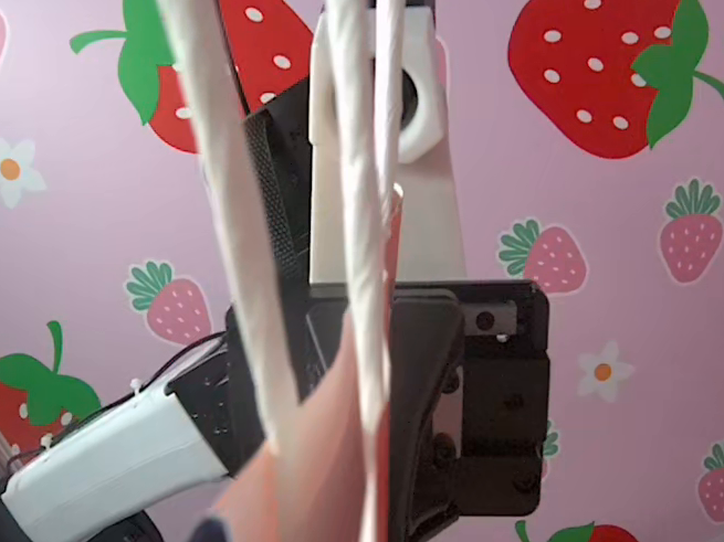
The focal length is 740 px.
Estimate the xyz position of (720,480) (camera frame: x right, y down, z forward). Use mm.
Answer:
(405, 223, 809)

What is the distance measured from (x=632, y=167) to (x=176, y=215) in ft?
1.479

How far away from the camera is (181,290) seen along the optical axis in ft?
2.472

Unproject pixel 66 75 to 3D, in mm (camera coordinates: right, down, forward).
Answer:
(-270, -162, 719)

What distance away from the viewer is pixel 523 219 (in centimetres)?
75.4

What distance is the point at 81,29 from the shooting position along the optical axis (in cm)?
71.3

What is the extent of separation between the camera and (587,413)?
31.10 inches

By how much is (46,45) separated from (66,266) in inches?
7.41

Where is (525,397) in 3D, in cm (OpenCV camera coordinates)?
(5.2, 3.8, 23.0)

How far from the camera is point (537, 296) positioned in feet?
0.779

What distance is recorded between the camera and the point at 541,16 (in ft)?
2.378

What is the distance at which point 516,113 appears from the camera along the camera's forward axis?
0.738 meters

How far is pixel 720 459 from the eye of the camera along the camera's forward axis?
0.805 meters

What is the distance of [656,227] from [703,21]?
0.181m

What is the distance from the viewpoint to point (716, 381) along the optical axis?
78.9 centimetres
